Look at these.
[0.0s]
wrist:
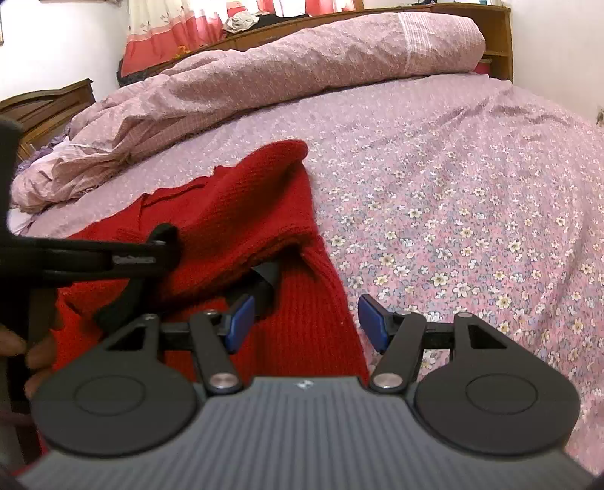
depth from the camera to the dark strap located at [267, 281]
around 18.5 cm
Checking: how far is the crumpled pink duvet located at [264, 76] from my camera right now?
around 56.9 cm
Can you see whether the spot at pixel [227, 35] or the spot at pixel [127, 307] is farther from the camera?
the spot at pixel [227, 35]
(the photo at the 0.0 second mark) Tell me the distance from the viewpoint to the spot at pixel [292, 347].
around 15.7 cm
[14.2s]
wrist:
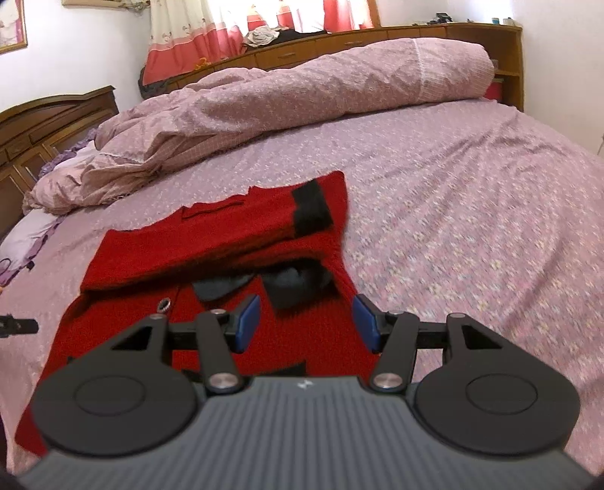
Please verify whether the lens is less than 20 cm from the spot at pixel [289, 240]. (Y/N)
N
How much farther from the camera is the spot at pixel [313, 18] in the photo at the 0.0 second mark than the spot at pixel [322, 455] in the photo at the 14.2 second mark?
174.1 cm
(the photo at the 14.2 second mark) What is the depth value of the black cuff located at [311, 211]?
around 29.9 cm
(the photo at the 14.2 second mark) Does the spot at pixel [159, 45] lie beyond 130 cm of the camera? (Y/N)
Y
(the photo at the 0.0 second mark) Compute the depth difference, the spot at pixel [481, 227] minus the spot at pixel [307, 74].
around -38.1 cm
